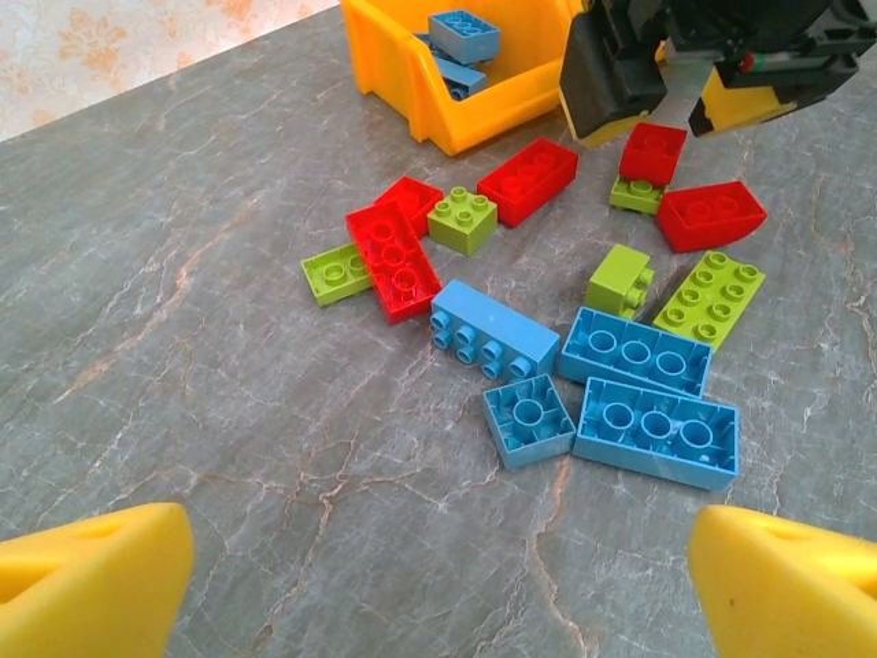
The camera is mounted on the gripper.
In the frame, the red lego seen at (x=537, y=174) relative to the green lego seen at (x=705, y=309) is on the left.
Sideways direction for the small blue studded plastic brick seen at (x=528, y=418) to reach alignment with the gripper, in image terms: left.
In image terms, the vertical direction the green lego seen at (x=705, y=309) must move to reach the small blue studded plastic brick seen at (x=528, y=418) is down.
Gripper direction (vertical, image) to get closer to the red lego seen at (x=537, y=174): up.
